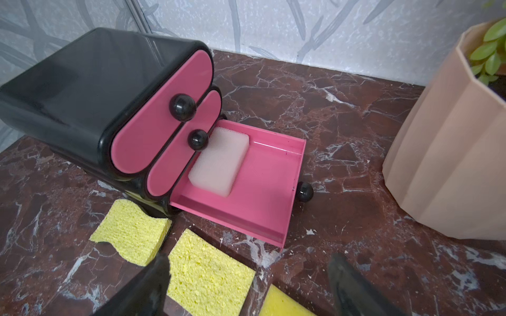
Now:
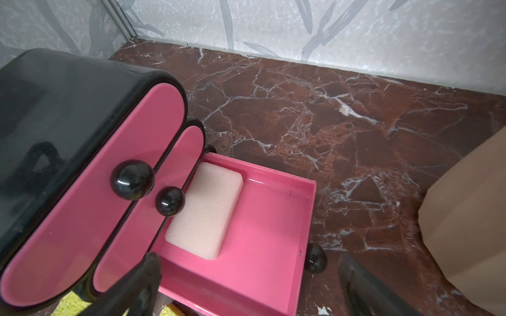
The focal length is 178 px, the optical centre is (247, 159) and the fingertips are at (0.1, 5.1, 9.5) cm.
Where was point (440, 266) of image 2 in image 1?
[396, 200]
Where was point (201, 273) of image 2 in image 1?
[215, 206]
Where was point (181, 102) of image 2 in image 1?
[210, 68]
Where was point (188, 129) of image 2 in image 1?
[212, 91]
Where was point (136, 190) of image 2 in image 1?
[185, 113]
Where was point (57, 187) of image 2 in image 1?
[144, 96]
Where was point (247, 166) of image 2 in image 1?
[253, 130]
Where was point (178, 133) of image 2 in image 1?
[206, 92]
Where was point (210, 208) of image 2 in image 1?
[223, 158]
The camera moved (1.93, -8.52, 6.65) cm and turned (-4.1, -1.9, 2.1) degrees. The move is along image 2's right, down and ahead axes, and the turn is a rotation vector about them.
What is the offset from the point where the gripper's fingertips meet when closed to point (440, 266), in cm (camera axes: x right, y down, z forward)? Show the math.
Match in image 1: (396, 200)
Lens distortion: small
Without the rotation = (396, 200) rotated by (4.1, 1.9, -2.1) degrees = (406, 182)
Parallax in y = 182 - 266 = -84 px
Pixels from centre = 182 - 159 = 23 px
Depth = (focal length * move down - pixels from centre * move ahead) / parallax = (178 * (-8.52) - 23 * 6.65) / (-84) = (-1516.56 - 152.95) / (-84) = -1669.51 / (-84) = 19.9 cm
Right of the camera ~ 21.8 cm
Down from the camera ~ 11.2 cm
From the fingertips = (right, down, depth) - fingertips = (21.8, 11.2, 19.9) - (0.1, 5.1, 9.5) = (21.7, 6.1, 10.4) cm
Between the fingers? no
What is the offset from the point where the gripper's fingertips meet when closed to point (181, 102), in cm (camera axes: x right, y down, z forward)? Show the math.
Match in image 1: (210, 68)
Lens distortion: small, but non-square pixels can throw off triangulation
Depth by eye ~ 18.7 cm
Right of the camera ~ -6.9 cm
Down from the camera ~ -5.6 cm
From the fingertips = (right, down, depth) - fingertips = (-6.9, -5.6, 18.7) - (0.1, 5.1, 9.5) = (-7.0, -10.7, 9.2) cm
Between the fingers? no
